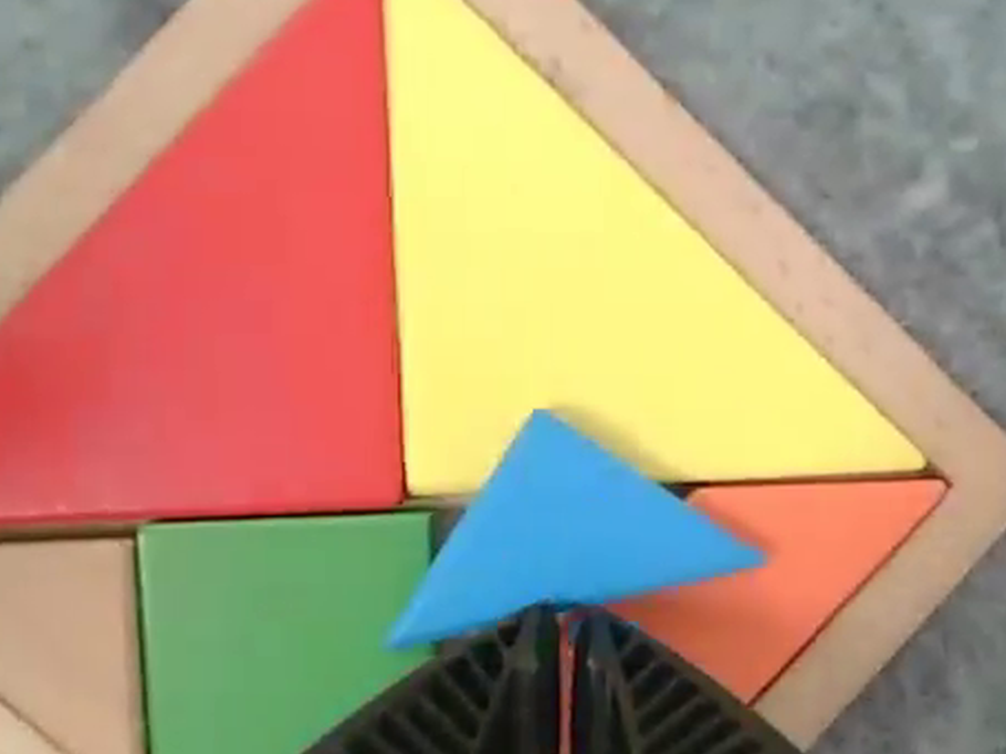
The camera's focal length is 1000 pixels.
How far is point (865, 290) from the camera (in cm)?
14.2
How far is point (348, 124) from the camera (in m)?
0.127
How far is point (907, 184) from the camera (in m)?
0.142
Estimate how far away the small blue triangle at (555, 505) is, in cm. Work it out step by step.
True span ≈ 2.6 cm
Opposite edges: (535, 411), (578, 605)
Span in pixels = √((578 − 535)² + (605 − 411)²) = 199 px
Distance = focal length × true span / span in pixels = 1000 × 2.6 / 199 = 13.1 cm
